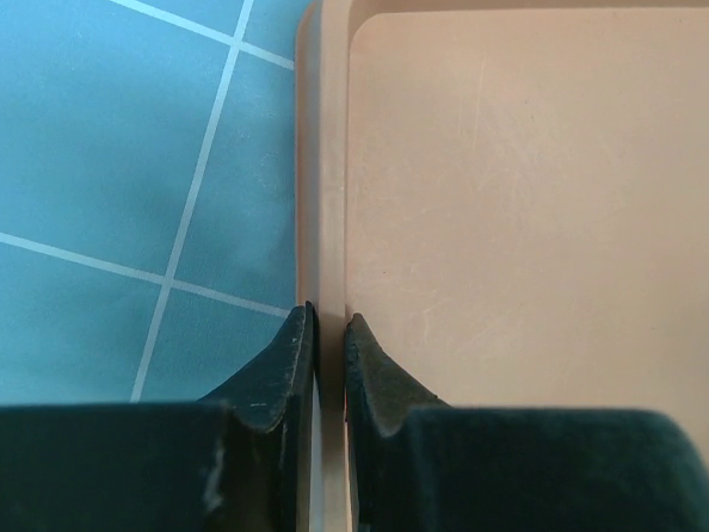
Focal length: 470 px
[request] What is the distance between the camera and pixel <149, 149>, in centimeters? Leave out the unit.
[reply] 15.0
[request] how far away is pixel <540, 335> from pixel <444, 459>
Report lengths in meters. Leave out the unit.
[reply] 0.160
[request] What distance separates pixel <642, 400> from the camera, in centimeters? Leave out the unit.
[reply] 18.7
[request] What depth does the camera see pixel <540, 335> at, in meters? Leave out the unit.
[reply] 0.179
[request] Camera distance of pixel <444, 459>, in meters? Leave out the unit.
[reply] 0.032
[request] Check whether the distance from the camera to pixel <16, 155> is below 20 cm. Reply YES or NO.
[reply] YES.
